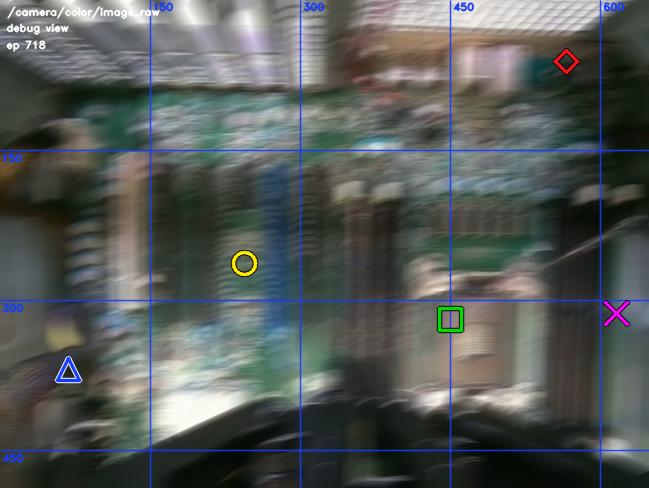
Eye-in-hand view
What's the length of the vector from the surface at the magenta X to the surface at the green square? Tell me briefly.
It's about 10 cm.

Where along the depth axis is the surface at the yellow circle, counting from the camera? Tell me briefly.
The surface at the yellow circle sits about 23 cm away.

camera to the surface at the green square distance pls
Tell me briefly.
About 24 cm from the camera.

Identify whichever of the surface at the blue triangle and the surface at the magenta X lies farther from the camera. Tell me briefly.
My answer is the surface at the magenta X.

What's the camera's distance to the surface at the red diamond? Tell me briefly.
22 cm.

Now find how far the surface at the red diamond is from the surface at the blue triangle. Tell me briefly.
That's roughly 29 cm.

